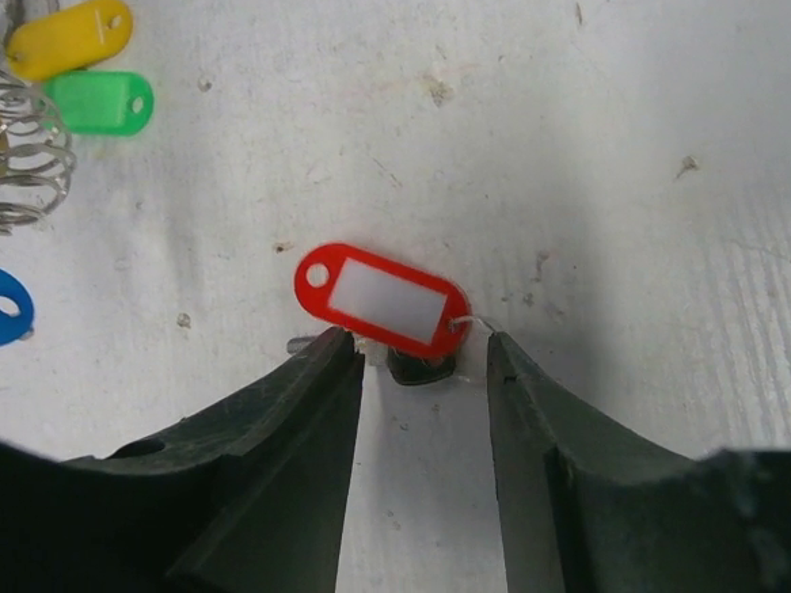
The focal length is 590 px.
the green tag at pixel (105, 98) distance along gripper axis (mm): 89
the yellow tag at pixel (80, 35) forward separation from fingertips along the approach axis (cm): 11
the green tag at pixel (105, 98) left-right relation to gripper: left
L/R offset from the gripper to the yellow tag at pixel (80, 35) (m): 0.12 to the left
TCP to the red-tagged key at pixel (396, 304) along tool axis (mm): 16
